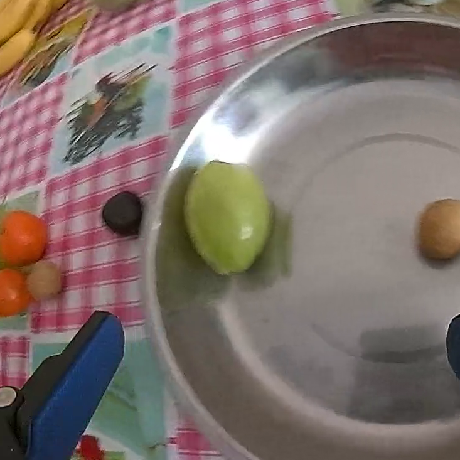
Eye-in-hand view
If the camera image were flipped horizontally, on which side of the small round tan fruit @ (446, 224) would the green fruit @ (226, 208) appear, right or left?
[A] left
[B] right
B
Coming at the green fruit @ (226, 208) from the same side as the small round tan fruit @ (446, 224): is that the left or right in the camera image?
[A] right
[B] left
A
